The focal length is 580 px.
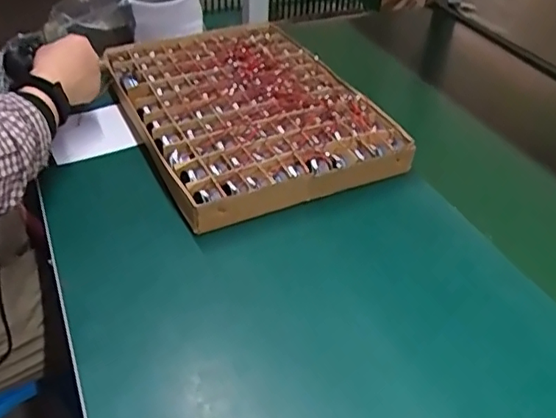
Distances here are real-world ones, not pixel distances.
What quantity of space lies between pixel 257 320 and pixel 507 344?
22.8 cm

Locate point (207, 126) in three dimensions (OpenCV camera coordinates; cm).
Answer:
(-9.0, -10.6, 74.0)

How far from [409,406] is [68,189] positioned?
0.447m

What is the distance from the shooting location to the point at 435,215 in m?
0.629

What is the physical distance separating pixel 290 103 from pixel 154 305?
359mm

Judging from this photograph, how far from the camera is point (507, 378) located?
50.8cm

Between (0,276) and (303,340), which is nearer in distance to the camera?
(303,340)

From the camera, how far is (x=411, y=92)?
4.356ft

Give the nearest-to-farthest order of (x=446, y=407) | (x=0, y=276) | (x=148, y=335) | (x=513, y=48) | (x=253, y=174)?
1. (x=446, y=407)
2. (x=148, y=335)
3. (x=253, y=174)
4. (x=0, y=276)
5. (x=513, y=48)

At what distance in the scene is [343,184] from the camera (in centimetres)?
68.6

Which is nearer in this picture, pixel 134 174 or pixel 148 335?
pixel 148 335

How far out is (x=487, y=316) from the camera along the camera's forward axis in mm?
543

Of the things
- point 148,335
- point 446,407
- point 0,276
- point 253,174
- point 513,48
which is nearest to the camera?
point 446,407

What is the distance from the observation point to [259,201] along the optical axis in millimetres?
646

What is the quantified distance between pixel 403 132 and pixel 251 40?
35.8 cm

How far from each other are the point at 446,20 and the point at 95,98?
0.794 meters

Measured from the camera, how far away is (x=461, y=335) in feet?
1.747

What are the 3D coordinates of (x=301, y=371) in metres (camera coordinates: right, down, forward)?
(0.021, 0.141, 0.502)

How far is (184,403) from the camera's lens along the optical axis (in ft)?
1.588

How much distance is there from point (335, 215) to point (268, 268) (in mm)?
109

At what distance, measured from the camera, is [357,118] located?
761 millimetres

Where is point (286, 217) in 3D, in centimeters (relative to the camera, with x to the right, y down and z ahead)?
(1.0, 1.0, 66.2)

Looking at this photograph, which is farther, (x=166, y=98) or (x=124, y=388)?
(x=166, y=98)
